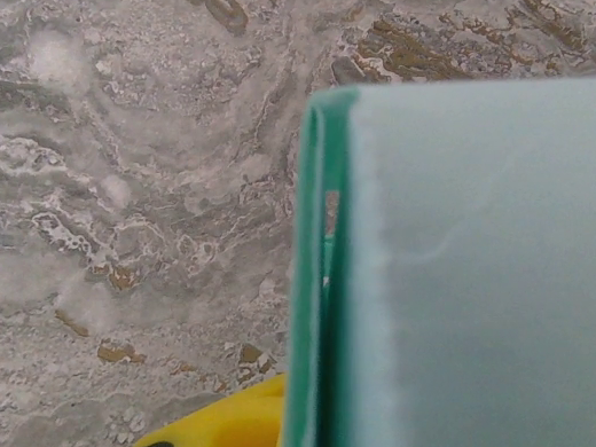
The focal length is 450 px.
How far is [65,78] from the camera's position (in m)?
0.140

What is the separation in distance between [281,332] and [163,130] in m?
0.070

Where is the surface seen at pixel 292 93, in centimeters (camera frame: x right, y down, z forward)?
(-0.2, -4.3, 14.8)

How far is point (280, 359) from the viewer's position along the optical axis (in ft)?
0.400

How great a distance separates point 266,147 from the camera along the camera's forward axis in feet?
0.464

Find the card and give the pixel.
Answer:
[500, 298]

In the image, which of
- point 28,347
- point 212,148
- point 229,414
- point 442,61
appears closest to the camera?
point 229,414

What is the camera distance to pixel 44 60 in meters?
0.141

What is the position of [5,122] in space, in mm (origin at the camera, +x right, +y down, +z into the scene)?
(-84, -29, 134)

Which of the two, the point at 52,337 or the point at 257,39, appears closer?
the point at 52,337

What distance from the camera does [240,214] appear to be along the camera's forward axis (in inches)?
5.26

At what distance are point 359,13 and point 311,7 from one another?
1.8 cm

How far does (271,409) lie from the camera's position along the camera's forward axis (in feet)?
0.238

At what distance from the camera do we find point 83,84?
0.140 metres

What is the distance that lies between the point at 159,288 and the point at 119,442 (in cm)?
3.9

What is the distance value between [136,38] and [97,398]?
10.9 centimetres

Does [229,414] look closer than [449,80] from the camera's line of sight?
Yes

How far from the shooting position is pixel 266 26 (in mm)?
156
